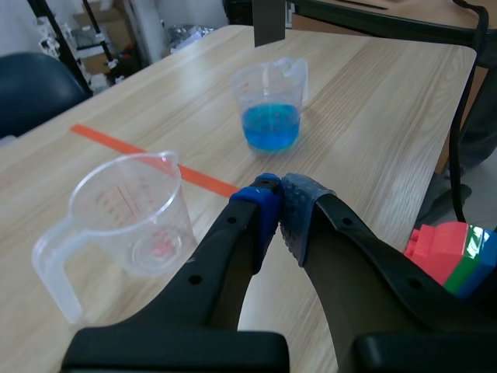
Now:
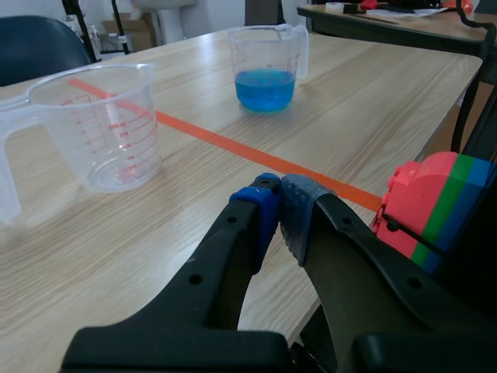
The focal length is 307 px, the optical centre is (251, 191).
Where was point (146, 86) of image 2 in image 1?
[178, 188]
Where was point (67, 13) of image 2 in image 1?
[37, 16]
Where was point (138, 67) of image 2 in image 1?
[163, 156]
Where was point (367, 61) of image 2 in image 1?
[363, 66]
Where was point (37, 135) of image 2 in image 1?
[64, 206]
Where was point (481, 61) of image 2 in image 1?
[474, 53]
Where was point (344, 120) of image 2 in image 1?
[352, 154]
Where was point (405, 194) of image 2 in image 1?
[424, 263]
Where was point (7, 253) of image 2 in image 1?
hidden
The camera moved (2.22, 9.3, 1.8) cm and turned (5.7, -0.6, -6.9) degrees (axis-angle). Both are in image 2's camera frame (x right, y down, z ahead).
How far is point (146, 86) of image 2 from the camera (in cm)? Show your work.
Same point in image 1: (178, 188)
Lens distortion: small
Corrected for the turn = (178, 188) rotated by (-5.7, 0.6, 6.9) degrees = (180, 210)
Shift in y = 210 − 86 = 124 px
Pixels from centre = 210 − 191 = 19 px
Depth = (focal length × move down − pixels from centre × move ahead) / shift = (307 × 9.3 − 19 × 1.8) / 124 = (2855.1 − 34.2) / 124 = 2820.9 / 124 = 22.7 cm
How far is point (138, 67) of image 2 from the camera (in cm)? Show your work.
Same point in image 1: (163, 156)
Lens distortion: small
Corrected for the turn = (163, 156) rotated by (-5.7, 0.6, 6.9) degrees = (170, 177)
Shift in y = 177 − 67 = 110 px
Pixels from centre = 177 − 191 = -14 px
Depth = (focal length × move down − pixels from centre × move ahead) / shift = (307 × 9.3 − (-14) × 1.8) / 110 = (2855.1 − (-25.2)) / 110 = 2880.3 / 110 = 26.2 cm
